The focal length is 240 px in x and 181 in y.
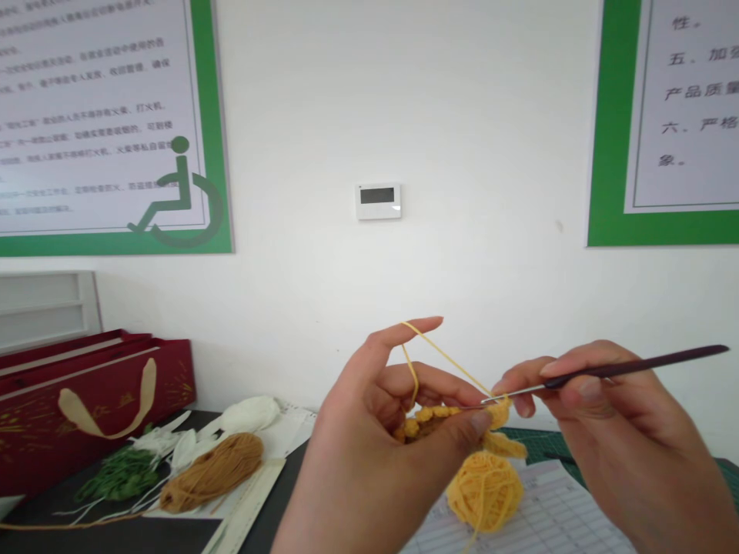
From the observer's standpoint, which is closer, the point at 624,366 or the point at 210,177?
the point at 624,366

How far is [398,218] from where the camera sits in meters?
0.456

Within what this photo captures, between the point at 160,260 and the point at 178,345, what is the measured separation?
0.870ft

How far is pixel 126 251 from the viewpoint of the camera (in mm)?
615

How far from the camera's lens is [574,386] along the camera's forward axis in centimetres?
12.4

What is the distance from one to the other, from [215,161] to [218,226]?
0.170 metres

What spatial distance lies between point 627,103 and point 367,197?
1.456 feet

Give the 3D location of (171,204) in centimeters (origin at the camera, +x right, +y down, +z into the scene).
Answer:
(-41.9, -20.8, 55.4)

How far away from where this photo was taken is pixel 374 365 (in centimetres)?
13.7

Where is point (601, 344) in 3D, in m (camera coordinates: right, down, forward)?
(0.142, 0.055, 0.138)

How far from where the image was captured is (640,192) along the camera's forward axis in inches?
13.69

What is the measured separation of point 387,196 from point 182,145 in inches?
17.61

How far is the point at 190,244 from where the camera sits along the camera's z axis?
56.3 cm

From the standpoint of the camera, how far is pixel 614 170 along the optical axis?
0.352 meters

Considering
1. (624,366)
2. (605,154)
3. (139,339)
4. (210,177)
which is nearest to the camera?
(624,366)

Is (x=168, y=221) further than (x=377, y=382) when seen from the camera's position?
Yes

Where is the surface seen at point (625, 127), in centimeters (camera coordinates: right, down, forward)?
(39.8, -30.9, 33.6)

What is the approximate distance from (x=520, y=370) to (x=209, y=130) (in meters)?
0.717

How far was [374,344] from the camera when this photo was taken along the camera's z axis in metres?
0.145

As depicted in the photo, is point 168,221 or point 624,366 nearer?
point 624,366

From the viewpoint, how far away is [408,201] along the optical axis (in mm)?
446

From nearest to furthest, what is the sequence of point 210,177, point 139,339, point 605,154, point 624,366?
1. point 624,366
2. point 605,154
3. point 210,177
4. point 139,339

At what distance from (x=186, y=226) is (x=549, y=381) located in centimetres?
68.4
